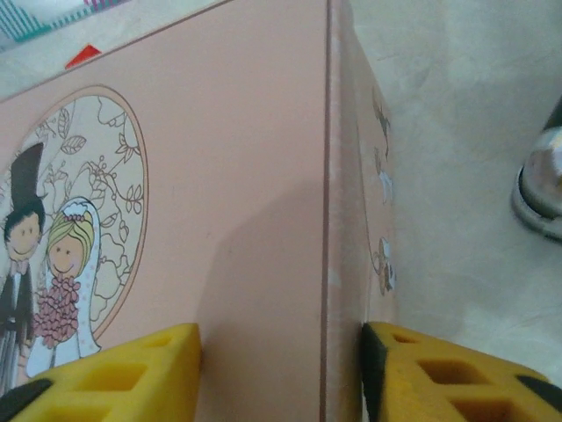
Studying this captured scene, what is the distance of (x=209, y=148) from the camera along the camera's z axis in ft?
0.359

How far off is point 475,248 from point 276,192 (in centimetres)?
9.7

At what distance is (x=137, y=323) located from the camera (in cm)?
10.8

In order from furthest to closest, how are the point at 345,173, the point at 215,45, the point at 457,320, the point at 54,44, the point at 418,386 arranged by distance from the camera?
the point at 54,44 > the point at 457,320 > the point at 215,45 > the point at 345,173 > the point at 418,386

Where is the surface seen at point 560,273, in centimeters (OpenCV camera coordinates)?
(10.5, 2.3, 12.6)

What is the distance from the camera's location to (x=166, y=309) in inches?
4.06

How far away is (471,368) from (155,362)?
6.3 centimetres

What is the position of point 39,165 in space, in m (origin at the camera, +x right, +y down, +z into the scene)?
(-0.106, -0.021, 0.153)

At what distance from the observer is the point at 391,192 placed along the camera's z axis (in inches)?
6.19

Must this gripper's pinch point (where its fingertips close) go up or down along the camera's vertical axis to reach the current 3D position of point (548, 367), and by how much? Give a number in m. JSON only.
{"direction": "down", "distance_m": 0.020}

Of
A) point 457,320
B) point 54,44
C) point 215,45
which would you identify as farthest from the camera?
point 54,44

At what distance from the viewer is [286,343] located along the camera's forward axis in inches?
3.25

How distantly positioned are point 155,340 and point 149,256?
37 mm

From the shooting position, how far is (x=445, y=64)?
0.163m

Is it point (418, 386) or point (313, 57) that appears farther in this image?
point (313, 57)

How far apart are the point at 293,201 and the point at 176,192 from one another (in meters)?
0.043

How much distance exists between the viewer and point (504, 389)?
5.8 cm

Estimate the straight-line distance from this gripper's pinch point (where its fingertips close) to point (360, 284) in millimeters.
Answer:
27

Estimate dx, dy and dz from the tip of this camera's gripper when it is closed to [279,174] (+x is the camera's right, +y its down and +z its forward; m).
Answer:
(-0.001, -0.045, 0.002)

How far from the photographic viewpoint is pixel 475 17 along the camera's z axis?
161 mm

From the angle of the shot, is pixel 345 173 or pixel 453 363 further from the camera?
pixel 345 173

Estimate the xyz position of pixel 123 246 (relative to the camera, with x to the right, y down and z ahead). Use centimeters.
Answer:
(-5.3, 1.2, 11.8)

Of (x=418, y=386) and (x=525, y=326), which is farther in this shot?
(x=525, y=326)

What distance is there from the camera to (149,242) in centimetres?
11.2

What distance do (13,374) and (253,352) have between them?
110 mm

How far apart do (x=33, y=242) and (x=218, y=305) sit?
0.330 feet

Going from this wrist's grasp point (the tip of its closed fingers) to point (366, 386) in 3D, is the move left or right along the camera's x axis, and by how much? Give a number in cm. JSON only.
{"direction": "right", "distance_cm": 2.2}
